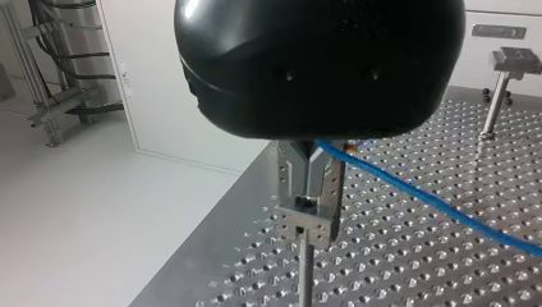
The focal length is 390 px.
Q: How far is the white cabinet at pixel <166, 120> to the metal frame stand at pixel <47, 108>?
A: about 60.0 centimeters
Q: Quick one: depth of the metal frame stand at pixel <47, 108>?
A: about 174.7 centimeters
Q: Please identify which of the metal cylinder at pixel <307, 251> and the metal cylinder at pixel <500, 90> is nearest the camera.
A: the metal cylinder at pixel <307, 251>
